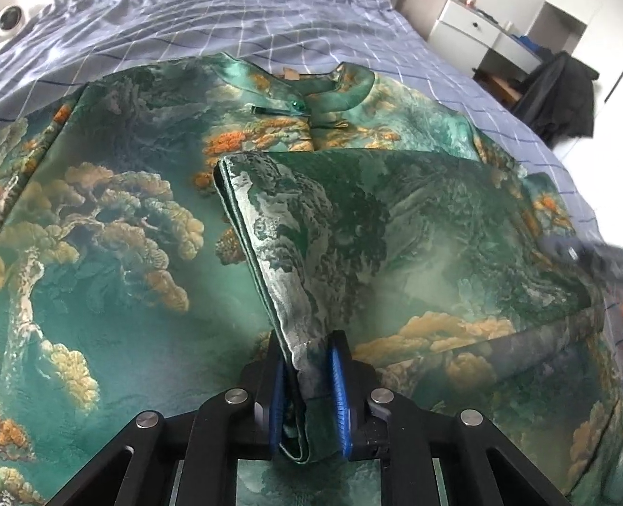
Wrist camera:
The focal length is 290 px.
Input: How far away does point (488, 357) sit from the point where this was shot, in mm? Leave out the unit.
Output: 127
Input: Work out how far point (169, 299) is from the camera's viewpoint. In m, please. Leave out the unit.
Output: 0.111
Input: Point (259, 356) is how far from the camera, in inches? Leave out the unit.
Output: 4.2
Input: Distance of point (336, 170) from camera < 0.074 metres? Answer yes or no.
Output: no
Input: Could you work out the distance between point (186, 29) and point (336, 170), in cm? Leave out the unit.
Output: 46.2
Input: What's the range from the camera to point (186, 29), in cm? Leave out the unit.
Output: 36.2
